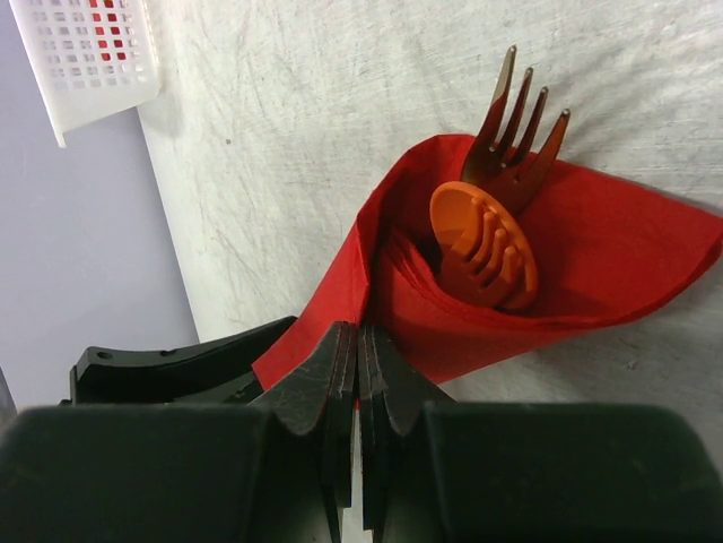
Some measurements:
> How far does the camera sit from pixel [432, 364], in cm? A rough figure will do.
14 cm.
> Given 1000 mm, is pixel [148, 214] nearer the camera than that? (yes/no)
Yes.
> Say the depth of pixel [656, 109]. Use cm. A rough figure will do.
9 cm.
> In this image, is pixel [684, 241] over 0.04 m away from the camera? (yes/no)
Yes.
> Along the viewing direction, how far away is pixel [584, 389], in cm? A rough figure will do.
12 cm.
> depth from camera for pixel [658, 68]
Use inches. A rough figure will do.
3 in.
